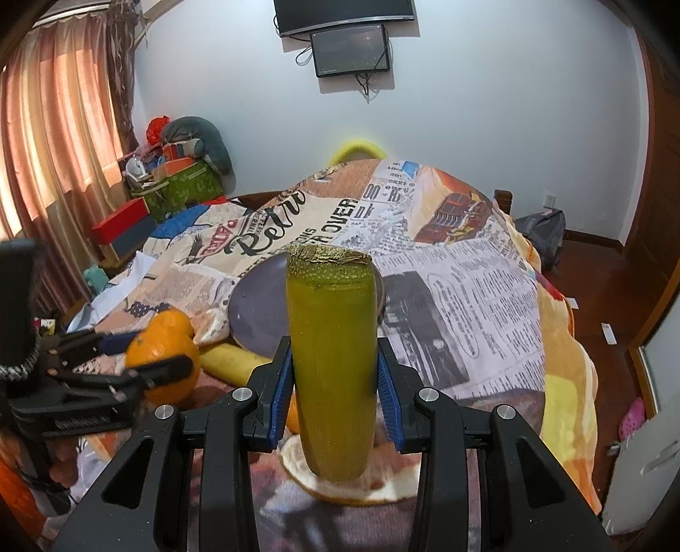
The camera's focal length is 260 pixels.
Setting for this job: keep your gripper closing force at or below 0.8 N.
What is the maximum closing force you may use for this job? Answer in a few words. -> 0.8 N
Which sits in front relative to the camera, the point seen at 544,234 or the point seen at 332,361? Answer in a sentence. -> The point seen at 332,361 is closest.
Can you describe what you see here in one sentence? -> A black gripper holds a long yellow-green object upright over a bed with a newspaper-print cover, with a round dark plate behind it and another gripper holding an orange fruit on the left.
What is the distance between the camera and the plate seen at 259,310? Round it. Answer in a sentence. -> That's 32 cm.
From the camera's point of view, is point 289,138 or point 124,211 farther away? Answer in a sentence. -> Point 289,138 is the more distant one.
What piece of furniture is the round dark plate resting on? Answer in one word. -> Bed
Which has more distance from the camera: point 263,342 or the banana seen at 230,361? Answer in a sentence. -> It's point 263,342.
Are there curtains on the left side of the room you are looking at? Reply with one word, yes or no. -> Yes
